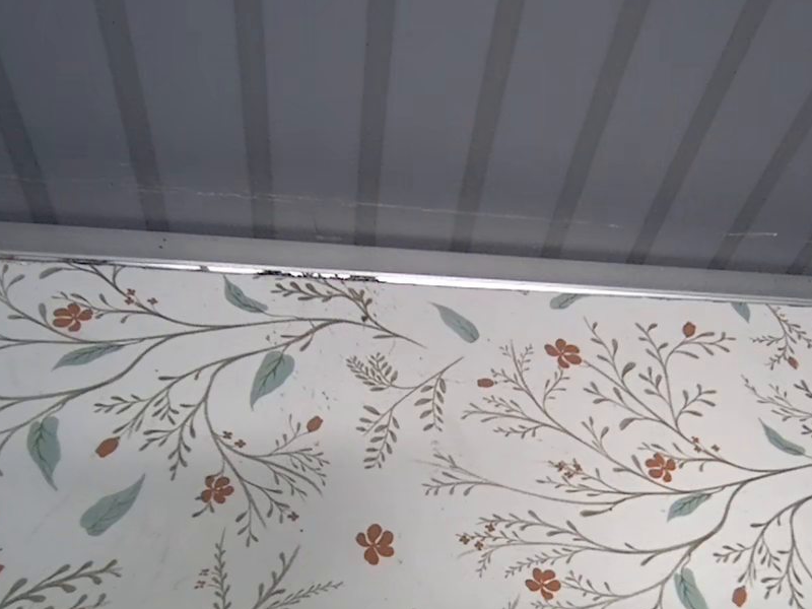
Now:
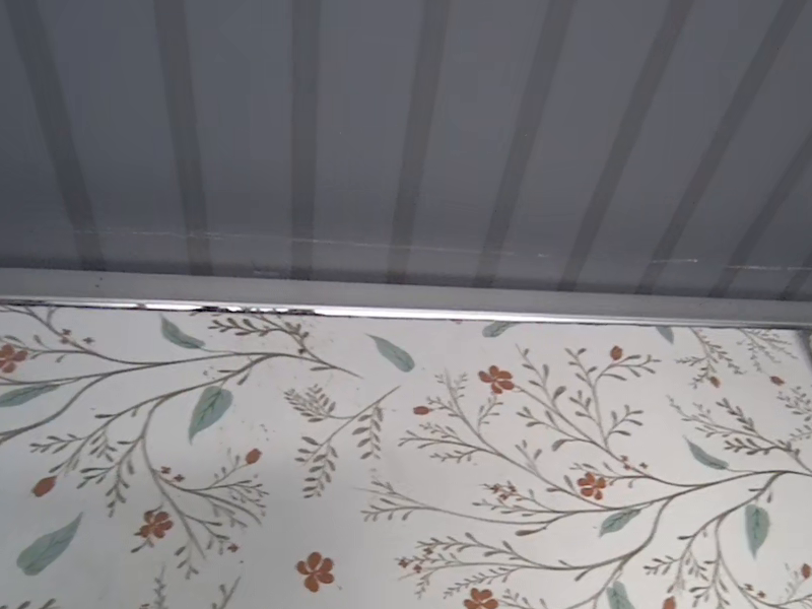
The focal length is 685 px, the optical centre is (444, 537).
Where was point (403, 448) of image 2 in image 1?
[466, 421]
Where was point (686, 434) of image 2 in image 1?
[761, 417]
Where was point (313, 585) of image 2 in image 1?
[372, 557]
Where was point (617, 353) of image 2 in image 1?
[690, 330]
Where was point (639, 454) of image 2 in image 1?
[711, 436]
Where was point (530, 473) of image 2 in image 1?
[596, 451]
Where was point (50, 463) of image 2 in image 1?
[113, 424]
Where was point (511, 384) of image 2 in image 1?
[578, 358]
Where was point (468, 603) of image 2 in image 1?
[530, 583]
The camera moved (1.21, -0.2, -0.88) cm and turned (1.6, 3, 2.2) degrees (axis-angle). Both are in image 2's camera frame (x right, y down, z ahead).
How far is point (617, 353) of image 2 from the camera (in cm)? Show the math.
In image 1: (690, 330)
Lens distortion: small, but non-square pixels can throw off triangulation
Estimated depth ≈ 40.1 cm
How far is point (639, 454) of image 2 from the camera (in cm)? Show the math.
In image 1: (711, 436)
Lens distortion: small
Without the rotation = (711, 436) rotated by (-1.6, -3, -2.2) degrees = (666, 448)
Disparity in x = 666 - 639 = 27 px
Pixels from centre = 666 - 444 = 222 px
Depth = (focal length × move right - pixels from centre × move ahead) / disparity = (685 × 1.21 - 222 × (-0.88)) / 27 = (828.85 - (-195.36)) / 27 = 1024.21 / 27 = 37.9 cm
